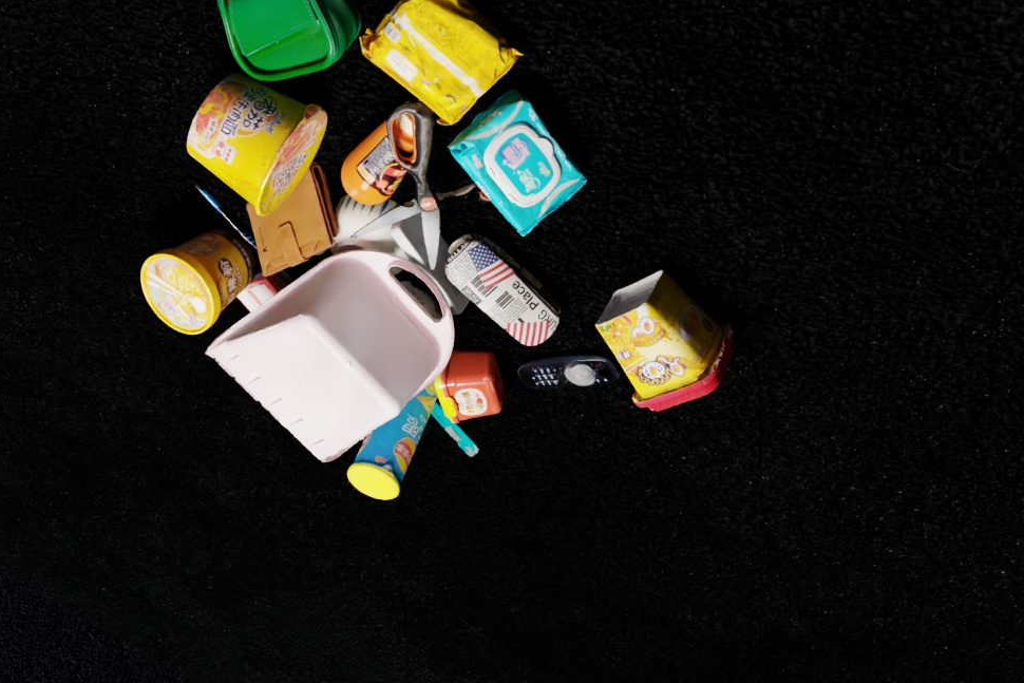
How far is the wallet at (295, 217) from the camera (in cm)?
119.4
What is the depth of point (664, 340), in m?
1.045
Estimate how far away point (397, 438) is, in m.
1.271
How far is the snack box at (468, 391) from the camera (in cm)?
131.0
